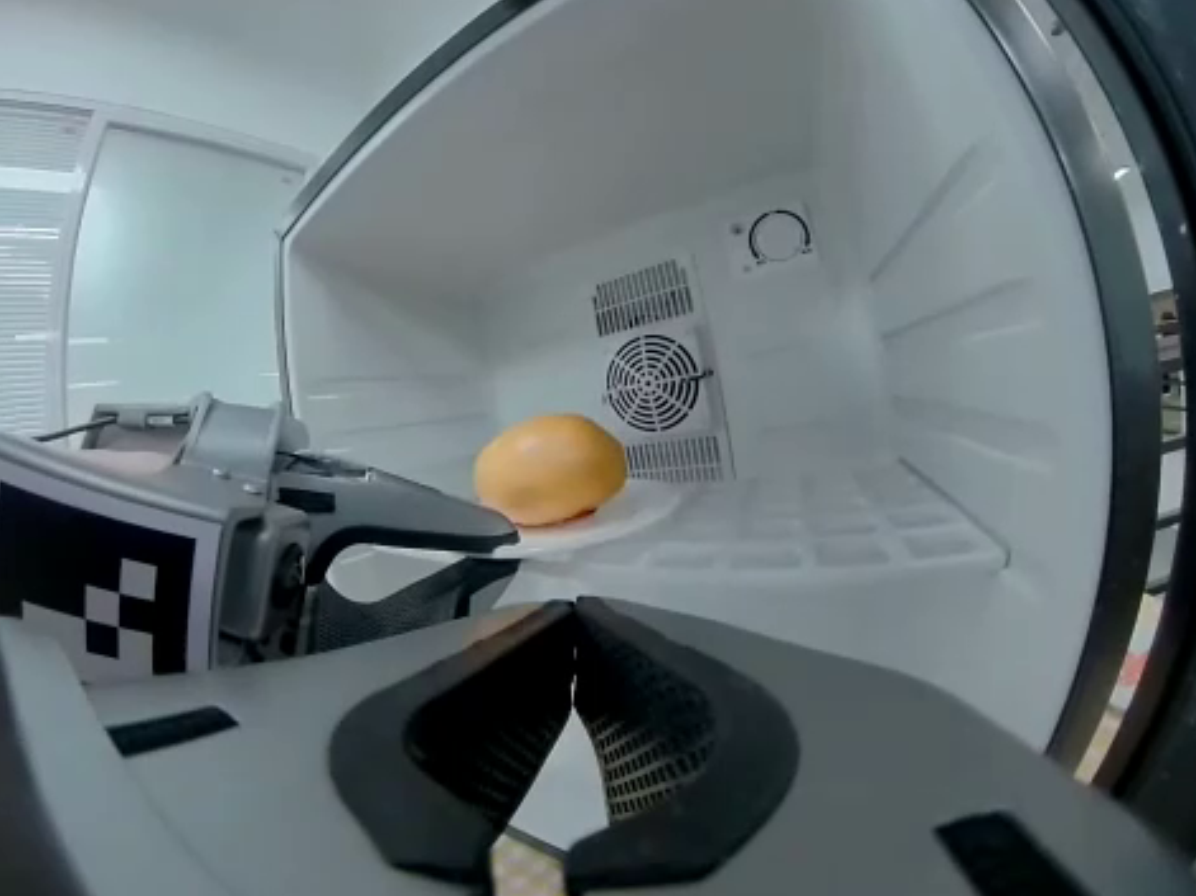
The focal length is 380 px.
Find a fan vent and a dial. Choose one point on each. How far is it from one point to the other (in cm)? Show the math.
Fan vent: at (651, 376), depth: about 31.9 cm
Dial: at (780, 234), depth: about 25.8 cm
Gap across the image: about 14.0 cm
Depth gap = 31.9 - 25.8 = 6.1 cm
Total distance = sqrt(gap across the image^2 + depth gap^2) = sqrt(14.0^2 + 6.1^2) = 15.3 cm
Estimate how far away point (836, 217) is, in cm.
23.1
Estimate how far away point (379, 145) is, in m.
0.170
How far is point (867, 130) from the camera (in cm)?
13.7
